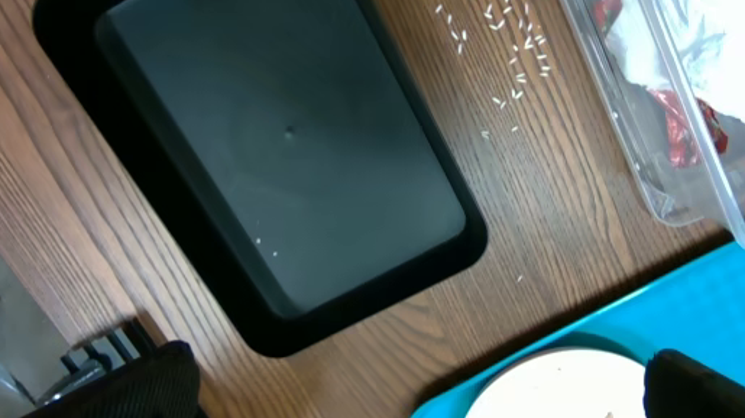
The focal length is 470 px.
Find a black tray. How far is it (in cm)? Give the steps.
Position in the image: (308, 194)
Opposite edges: (140, 186), (397, 53)
Apparent size = √((397 − 140)² + (186 − 53)²) = 289 px
Actual size ≈ 19.1 cm
Depth = focal length × actual size ÷ apparent size = 470 × 19.1 ÷ 289 = 31.1 cm
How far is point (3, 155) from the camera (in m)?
0.33
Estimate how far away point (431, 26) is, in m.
0.32
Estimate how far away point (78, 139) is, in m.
0.33
